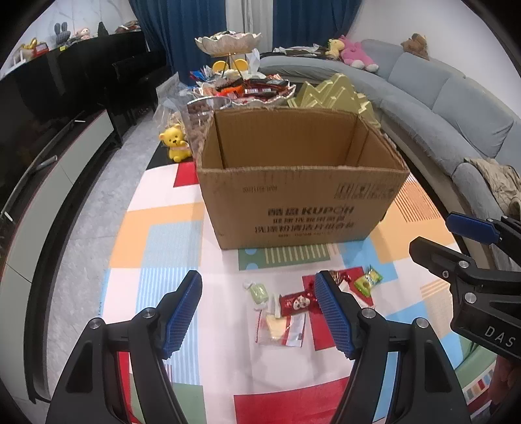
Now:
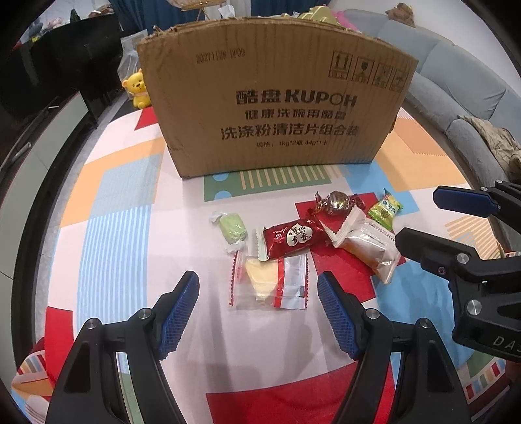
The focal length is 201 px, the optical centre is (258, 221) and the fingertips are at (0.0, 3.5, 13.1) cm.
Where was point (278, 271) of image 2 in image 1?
[286, 324]
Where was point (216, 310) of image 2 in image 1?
[247, 345]
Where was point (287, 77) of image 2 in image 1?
[304, 200]
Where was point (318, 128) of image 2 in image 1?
[323, 226]
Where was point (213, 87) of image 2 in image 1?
[253, 206]
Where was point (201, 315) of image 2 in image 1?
[236, 348]
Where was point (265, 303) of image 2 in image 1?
[277, 342]
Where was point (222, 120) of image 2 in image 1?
[256, 222]
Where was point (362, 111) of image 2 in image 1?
[358, 214]
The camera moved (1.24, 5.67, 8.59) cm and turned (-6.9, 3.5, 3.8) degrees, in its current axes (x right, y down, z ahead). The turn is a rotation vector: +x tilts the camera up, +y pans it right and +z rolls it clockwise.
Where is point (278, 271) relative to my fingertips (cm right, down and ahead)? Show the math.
Match in image 1: (286, 324)
Lens distortion: too large to triangulate
Depth by eye: about 14.4 cm
Right of the camera = (x - centre x) * depth / focal length = (278 - 258) * 14.4 / 201 = 1.4 cm
Down from the camera = (y - centre y) * depth / focal length = (271 - 221) * 14.4 / 201 = 3.6 cm
From the fingertips = (right, down, depth) - fingertips = (1.4, 3.6, 14.4) - (0.0, 3.5, 13.1) = (1.4, 0.1, 1.3) cm
Is that point where the fingertips would close? maybe
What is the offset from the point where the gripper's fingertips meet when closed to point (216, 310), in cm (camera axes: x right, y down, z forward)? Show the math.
Match in image 1: (247, 345)
Lens distortion: too large to triangulate
Depth by eye: about 14.1 cm
Right of the camera: about -3.2 cm
Down from the camera: about 6.8 cm
From the fingertips = (right, down, depth) - fingertips = (-3.2, 6.8, 14.1) - (0.0, 3.5, 13.1) = (-3.2, 3.3, 1.0) cm
Is that point where the fingertips would close? no
